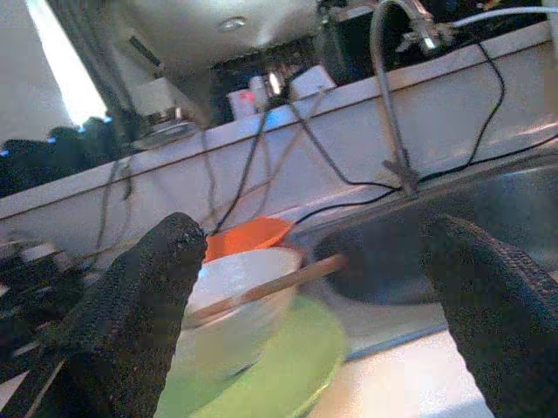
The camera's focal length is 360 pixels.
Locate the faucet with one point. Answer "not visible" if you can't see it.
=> (385, 94)
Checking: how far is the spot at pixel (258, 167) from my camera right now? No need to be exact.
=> 0.68 metres
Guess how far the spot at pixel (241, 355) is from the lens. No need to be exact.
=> 0.25 metres
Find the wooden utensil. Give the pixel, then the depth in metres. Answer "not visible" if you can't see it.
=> (270, 283), 0.23 metres
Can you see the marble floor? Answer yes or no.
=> no
